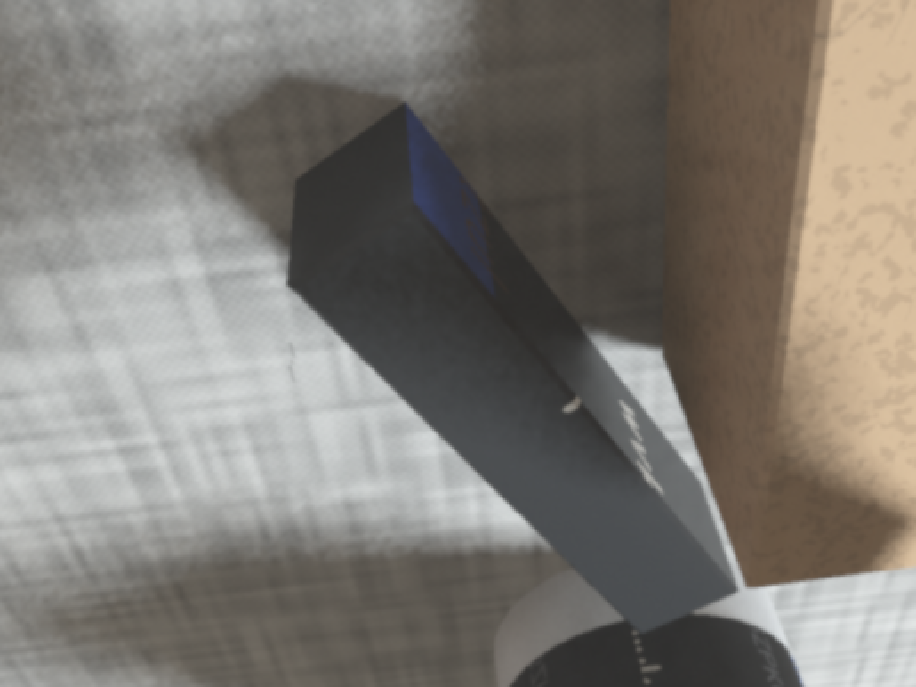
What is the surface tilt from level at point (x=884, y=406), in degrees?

0 deg.

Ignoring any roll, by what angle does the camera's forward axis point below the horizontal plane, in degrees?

51 deg.

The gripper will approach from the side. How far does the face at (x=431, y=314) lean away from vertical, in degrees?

90 deg.

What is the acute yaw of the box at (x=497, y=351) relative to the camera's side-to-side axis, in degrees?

56 deg.

